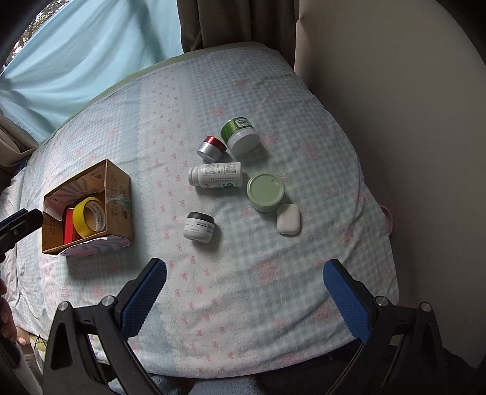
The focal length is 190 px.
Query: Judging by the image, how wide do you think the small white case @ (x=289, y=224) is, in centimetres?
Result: 4.8 cm.
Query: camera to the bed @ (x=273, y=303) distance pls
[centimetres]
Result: 30.9 cm.
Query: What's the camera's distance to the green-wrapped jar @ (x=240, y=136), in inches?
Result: 13.4 in.
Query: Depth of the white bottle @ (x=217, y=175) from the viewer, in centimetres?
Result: 34.7 cm.
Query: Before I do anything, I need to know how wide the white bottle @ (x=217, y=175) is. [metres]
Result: 0.048 m.
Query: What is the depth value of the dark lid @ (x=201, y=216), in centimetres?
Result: 33.0 cm.
